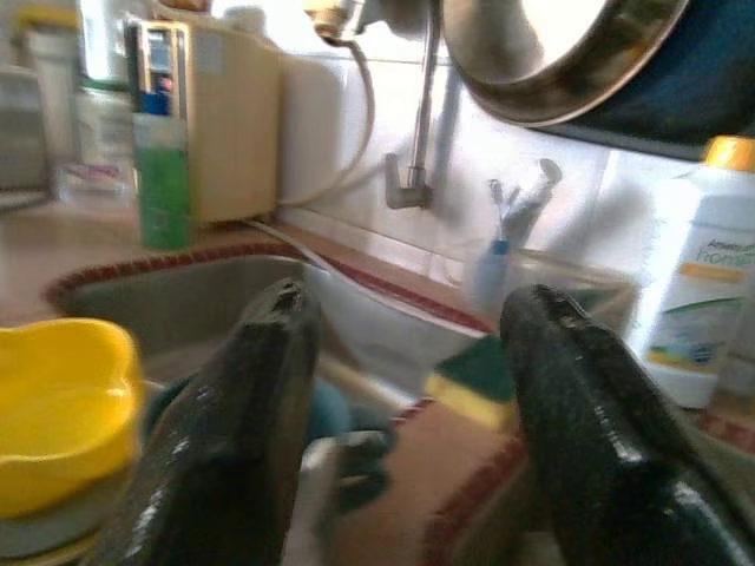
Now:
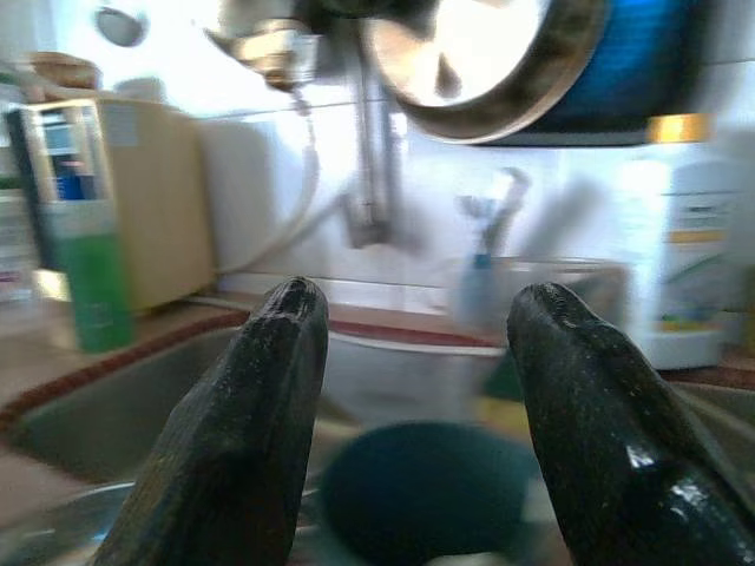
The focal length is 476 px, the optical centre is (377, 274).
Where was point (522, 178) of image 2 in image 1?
[554, 172]
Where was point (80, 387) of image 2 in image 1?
[129, 276]
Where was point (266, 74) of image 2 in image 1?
[319, 28]
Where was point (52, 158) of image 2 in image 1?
[152, 74]
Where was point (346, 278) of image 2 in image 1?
[384, 234]
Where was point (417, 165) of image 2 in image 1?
[469, 138]
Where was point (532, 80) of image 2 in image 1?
[587, 71]
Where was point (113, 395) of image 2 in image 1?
[156, 289]
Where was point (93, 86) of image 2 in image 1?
[206, 10]
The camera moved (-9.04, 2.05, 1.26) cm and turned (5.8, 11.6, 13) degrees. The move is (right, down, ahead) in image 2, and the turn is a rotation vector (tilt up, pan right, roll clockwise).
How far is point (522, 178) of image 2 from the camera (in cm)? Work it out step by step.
Same point in image 1: (554, 172)
Lens distortion: small
Without the rotation = (554, 172) rotated by (-5.8, -11.6, -13) degrees = (429, 201)
Shift in x = 429 - 522 = -93 px
Pixels from centre = 429 - 377 = 52 px
Depth = (focal length * move right - pixels from centre * move ahead) / shift = (476 * (-9.04) - 52 * 1.26) / (-93) = (-4303.04 - 65.52) / (-93) = -4368.56 / (-93) = 47.0 cm
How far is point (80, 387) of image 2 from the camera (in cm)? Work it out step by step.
Same point in image 1: (129, 276)
Lens distortion: small
Without the rotation = (129, 276) rotated by (-5.8, -11.6, -13) degrees = (1, 405)
Shift in x = 1 - 80 = -79 px
Pixels from centre = 1 - 377 = -376 px
Depth = (focal length * move right - pixels from centre * move ahead) / shift = (476 * (-9.04) - (-376) * 1.26) / (-79) = (-4303.04 - (-473.76)) / (-79) = -3829.28 / (-79) = 48.5 cm
